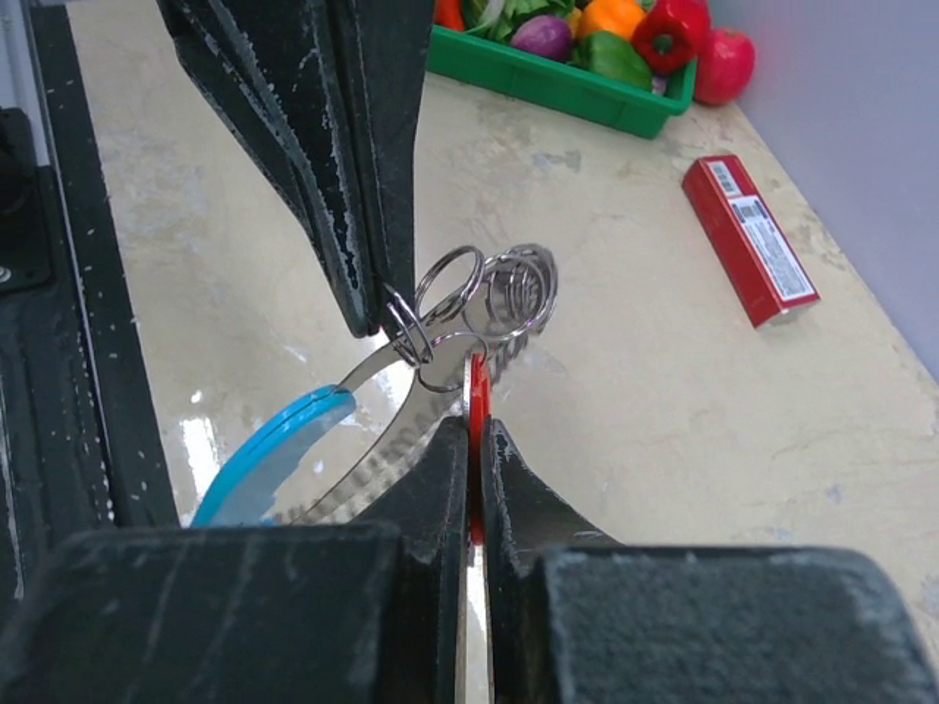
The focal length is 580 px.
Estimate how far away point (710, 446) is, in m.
0.516
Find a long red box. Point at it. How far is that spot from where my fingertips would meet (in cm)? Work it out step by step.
Where the fingertips would meet: at (475, 430), depth: about 14.9 cm
Long red box: at (773, 286), depth: about 54.6 cm
Ahead = object depth - fingertip depth = 54.6 - 14.9 = 39.7 cm
Right of the fingertips: about 28.0 cm
Down from the fingertips: about -8.8 cm
Total distance = sqrt(ahead^2 + right^2 + down^2) = sqrt(39.7^2 + 28.0^2 + (-8.8)^2) = 49.4 cm
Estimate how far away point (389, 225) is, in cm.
11.3
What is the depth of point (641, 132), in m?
0.649
